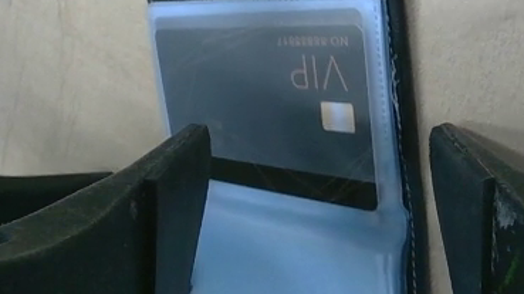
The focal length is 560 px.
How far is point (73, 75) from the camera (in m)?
0.25
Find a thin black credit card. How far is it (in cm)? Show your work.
Position in the image: (279, 91)
Opposite edges: (263, 26), (269, 189)
Apparent size = √((269 − 263)² + (189 − 26)²) = 163 px
Real size ≈ 5.3 cm
Depth = focal length × real size / apparent size = 560 × 5.3 / 163 = 18.2 cm
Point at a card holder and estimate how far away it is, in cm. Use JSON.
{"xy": [281, 54], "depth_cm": 16.6}
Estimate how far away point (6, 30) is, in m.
0.28
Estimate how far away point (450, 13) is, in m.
0.14
